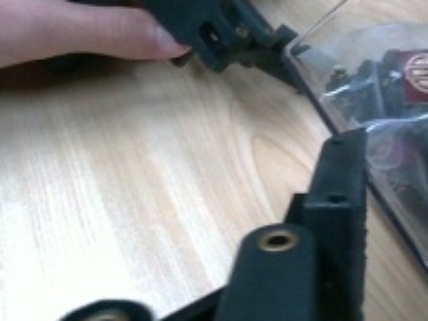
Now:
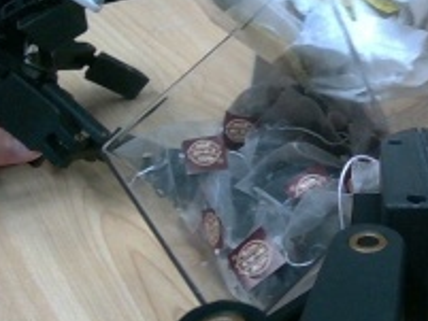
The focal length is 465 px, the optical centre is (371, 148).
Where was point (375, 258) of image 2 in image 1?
on the gripper
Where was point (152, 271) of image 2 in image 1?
hidden
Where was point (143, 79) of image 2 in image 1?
out of view
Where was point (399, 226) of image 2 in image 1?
on the gripper
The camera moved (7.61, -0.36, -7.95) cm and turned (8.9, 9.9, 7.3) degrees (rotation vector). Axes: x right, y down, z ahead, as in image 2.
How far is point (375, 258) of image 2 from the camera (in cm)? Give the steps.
Match in image 1: it moves with the camera, so can't triangulate
Estimated depth ≈ 6.8 cm
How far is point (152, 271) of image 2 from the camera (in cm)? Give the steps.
Match in image 1: hidden, so can't triangulate
Estimated depth ≈ 26.5 cm
